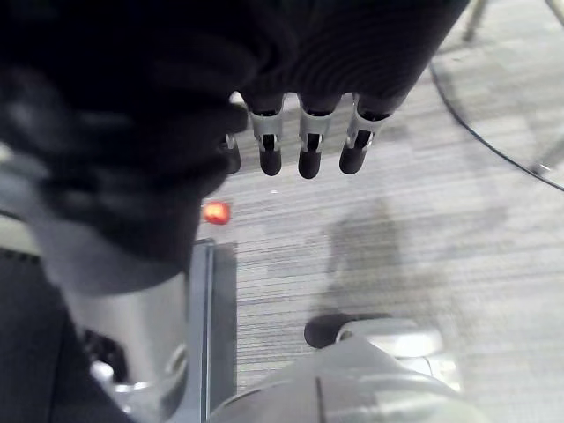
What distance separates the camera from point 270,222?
0.663 metres

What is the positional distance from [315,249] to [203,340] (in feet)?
0.988

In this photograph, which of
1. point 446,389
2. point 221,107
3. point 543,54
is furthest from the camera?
point 543,54

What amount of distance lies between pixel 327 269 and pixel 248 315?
0.676ft

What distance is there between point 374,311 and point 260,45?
1.903 feet

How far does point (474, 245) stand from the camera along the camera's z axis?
54.7cm

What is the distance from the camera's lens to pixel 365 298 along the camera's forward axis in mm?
563

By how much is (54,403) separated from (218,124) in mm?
731

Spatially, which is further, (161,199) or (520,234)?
(520,234)

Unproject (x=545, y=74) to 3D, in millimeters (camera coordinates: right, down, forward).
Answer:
(633, -345, 607)

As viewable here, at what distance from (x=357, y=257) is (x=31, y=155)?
0.594 metres

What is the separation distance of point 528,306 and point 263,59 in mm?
677

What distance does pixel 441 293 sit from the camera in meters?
0.535

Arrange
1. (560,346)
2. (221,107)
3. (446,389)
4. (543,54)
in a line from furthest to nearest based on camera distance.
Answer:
1. (543,54)
2. (560,346)
3. (446,389)
4. (221,107)

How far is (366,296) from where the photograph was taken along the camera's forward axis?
0.564 m

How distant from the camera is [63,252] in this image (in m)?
0.062

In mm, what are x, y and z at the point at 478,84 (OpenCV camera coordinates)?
(486, -331, 638)

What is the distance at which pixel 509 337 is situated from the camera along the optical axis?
0.490 metres

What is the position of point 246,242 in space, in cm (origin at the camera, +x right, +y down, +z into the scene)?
(-7.2, 5.2, 65.9)

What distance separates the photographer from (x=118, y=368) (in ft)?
0.259

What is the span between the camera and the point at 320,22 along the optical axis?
0.191ft

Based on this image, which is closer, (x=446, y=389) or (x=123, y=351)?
(x=123, y=351)
